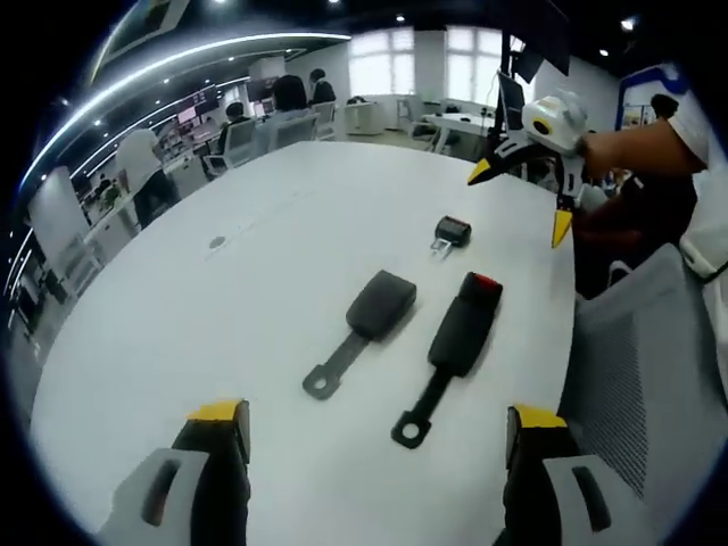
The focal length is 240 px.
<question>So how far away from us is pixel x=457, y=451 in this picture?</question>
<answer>The scene depth at pixel x=457, y=451 is 17.0 centimeters.</answer>
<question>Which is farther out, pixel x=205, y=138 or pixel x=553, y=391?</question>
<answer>Between pixel x=205, y=138 and pixel x=553, y=391, the one lying at greater depth is pixel x=205, y=138.</answer>
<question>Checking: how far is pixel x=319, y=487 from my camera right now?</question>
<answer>The distance from the camera to pixel x=319, y=487 is 14.9 centimeters.</answer>
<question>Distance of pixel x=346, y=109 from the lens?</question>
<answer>The distance between the lens and pixel x=346, y=109 is 331.1 centimeters.</answer>
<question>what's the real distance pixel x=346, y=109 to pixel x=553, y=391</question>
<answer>The segment joining pixel x=346, y=109 and pixel x=553, y=391 has a length of 455.2 centimeters.</answer>
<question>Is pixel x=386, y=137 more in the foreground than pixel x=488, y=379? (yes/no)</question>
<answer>No.</answer>
